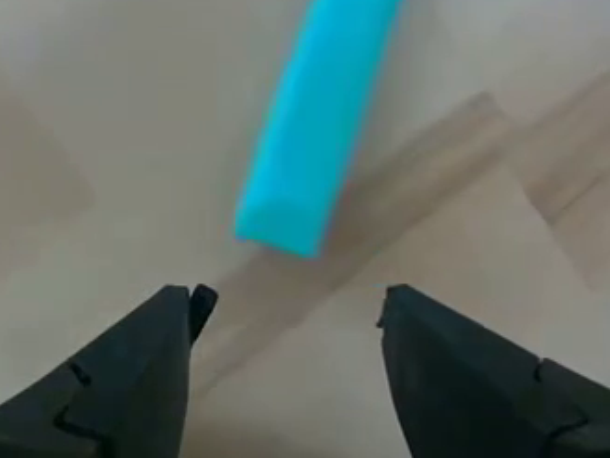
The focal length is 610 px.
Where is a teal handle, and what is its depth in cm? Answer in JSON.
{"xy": [327, 84], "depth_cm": 12.1}
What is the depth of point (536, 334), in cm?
14.5
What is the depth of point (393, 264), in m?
0.14
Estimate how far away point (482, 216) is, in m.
0.14
